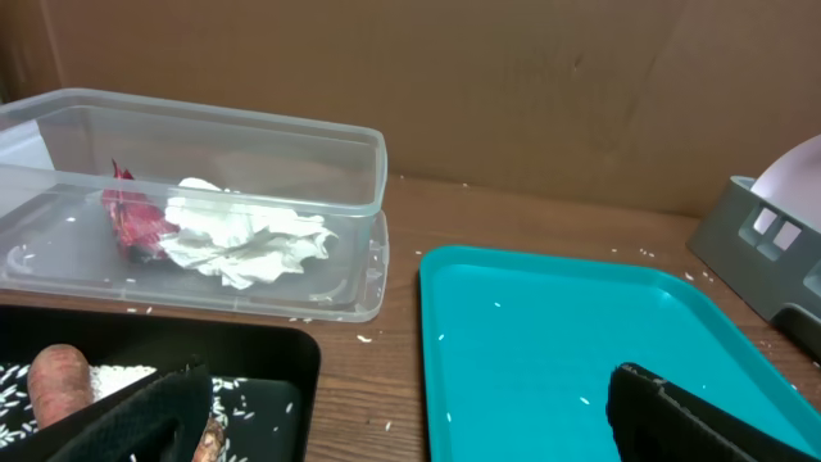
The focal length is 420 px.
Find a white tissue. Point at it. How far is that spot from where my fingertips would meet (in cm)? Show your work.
Where the fingertips would meet: at (407, 380), depth ~ 9.5 cm
White tissue: at (244, 243), depth ~ 32.4 cm
Ahead = object depth - fingertip depth = 32.4 - 9.5 = 22.9 cm
Right of the fingertips ~ -13.0 cm
Down from the fingertips ~ -2.5 cm
Total distance = sqrt(ahead**2 + right**2 + down**2) = sqrt(22.9**2 + (-13.0)**2 + (-2.5)**2) = 26.5 cm
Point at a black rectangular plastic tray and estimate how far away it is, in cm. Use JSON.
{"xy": [252, 352], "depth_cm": 26.8}
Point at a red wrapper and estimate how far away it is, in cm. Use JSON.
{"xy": [141, 225], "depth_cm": 31.0}
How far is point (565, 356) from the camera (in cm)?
34.1
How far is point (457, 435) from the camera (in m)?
0.26
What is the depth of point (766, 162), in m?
0.61
